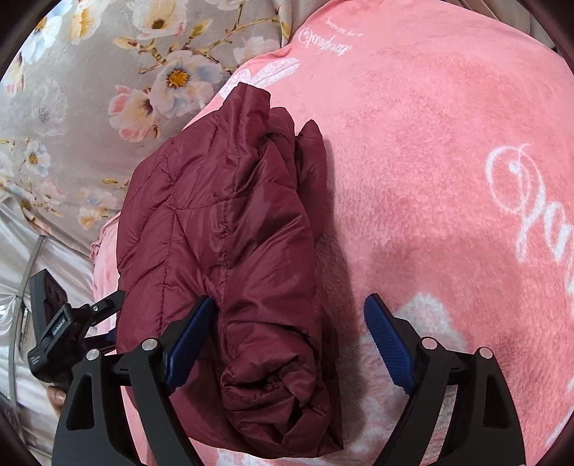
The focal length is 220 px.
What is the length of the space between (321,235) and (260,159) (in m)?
0.062

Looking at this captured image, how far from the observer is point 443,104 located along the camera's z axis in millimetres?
119

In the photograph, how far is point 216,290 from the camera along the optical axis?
0.364 feet

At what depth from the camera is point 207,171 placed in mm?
131

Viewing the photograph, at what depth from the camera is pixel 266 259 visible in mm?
100

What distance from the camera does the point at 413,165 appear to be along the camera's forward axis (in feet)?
0.397

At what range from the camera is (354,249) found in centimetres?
12.6

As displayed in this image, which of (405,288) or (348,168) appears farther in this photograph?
(348,168)

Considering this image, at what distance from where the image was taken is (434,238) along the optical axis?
9.8 cm

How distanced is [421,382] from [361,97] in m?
0.233

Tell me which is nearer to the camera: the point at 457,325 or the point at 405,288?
the point at 457,325

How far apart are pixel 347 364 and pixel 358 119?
0.190 meters

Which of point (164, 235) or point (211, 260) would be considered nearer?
point (211, 260)

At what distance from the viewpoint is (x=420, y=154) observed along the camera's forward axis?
4.73 inches

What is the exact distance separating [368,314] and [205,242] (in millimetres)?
93

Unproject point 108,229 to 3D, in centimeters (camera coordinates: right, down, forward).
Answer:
(-83.5, -5.2, 77.0)

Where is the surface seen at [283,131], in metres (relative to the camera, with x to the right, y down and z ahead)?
(-0.004, -0.077, 0.143)

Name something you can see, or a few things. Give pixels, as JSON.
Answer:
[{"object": "floral bedding", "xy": [72, 118]}]
